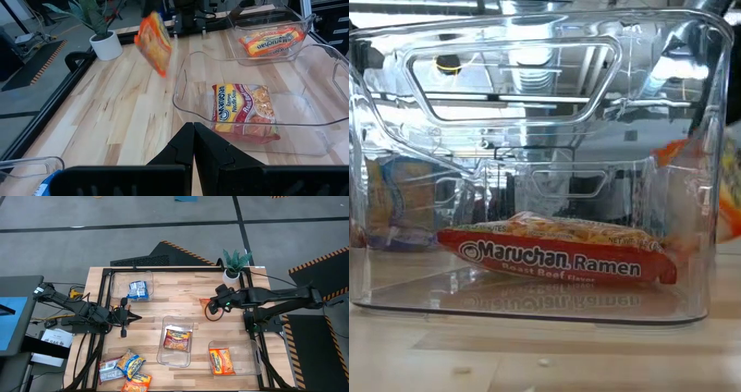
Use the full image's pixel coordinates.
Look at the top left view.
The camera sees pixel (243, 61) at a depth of fifty centimetres.
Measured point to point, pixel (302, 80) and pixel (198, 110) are twenty-six centimetres apart.
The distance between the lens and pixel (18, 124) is one hundred eighty-eight centimetres.
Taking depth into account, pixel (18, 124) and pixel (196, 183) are two hundred thirty-six centimetres apart.
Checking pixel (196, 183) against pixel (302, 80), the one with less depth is pixel (196, 183).
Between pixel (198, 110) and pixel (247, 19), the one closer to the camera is pixel (198, 110).
